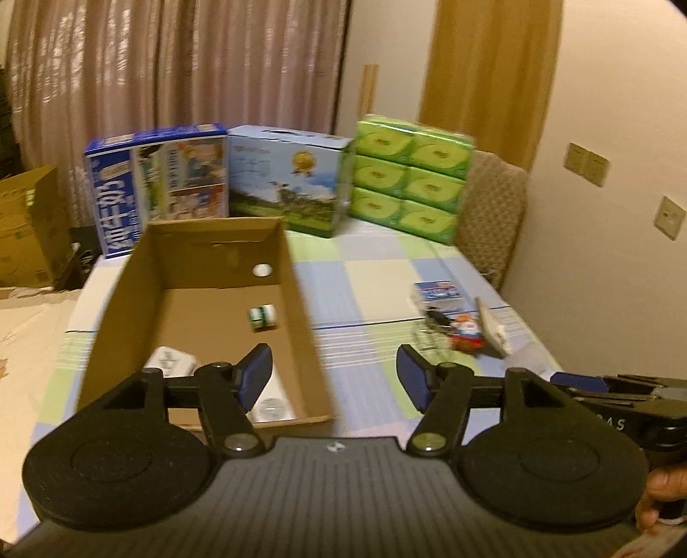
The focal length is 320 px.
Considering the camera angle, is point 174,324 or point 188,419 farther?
point 174,324

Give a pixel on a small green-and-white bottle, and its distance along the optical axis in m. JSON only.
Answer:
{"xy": [263, 317], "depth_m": 0.440}

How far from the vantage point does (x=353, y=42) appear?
1171 millimetres

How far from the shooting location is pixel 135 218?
1.711ft

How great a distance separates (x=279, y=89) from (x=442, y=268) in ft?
3.895

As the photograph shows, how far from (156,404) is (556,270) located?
1.152 meters

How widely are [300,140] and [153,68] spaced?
1.118 metres

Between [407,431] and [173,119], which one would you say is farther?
[173,119]

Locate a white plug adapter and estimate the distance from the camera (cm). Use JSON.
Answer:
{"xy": [170, 360], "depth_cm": 34.4}

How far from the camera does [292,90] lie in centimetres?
135.1

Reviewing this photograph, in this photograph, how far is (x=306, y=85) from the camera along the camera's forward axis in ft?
4.592

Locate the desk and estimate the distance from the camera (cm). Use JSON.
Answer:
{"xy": [369, 274], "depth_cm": 60.6}

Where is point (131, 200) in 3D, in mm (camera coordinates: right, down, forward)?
(-379, -133, 499)

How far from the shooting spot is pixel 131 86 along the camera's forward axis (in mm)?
1110

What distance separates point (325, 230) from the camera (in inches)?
27.09

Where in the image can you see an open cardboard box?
(300, 326)

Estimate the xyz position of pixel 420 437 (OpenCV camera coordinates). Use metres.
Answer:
(0.019, 0.036, 0.062)

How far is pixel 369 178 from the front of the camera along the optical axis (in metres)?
0.727

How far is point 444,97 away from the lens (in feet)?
2.462

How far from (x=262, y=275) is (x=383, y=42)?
93.9cm

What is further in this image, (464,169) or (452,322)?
(464,169)
